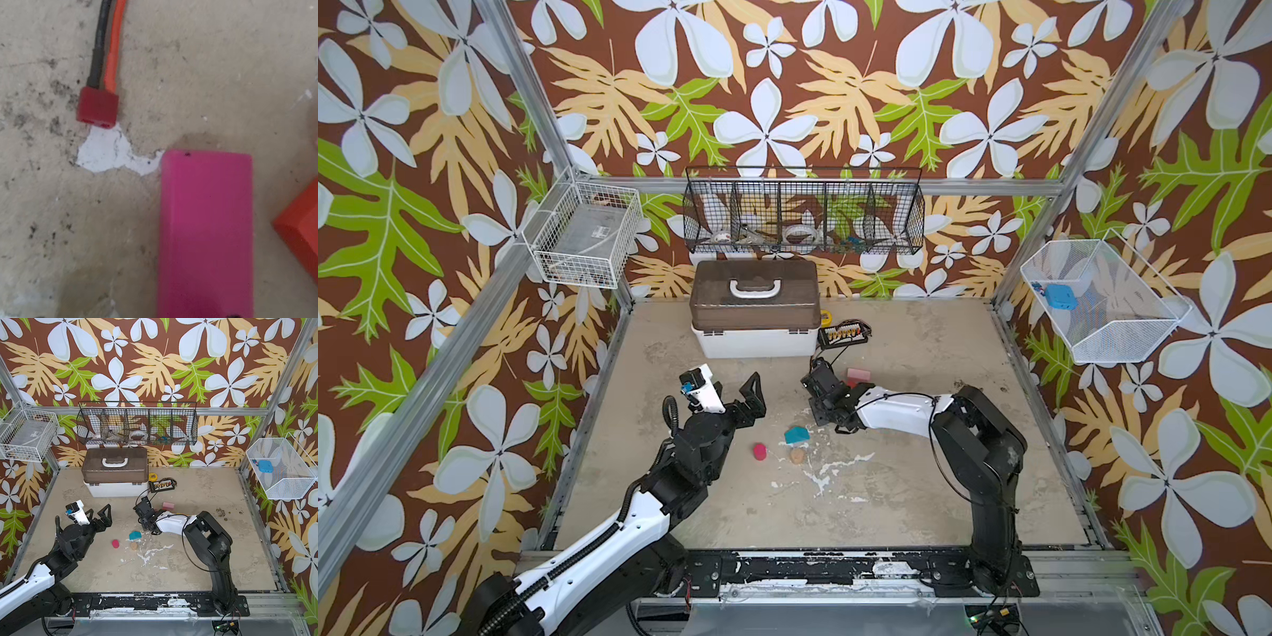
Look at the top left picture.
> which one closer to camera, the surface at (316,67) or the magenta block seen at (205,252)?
The magenta block seen at (205,252)
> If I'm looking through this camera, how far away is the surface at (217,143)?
12.4 centimeters
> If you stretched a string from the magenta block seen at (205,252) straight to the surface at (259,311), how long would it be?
3.7 centimeters
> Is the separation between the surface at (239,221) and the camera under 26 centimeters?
Yes
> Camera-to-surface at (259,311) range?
12.0 centimeters
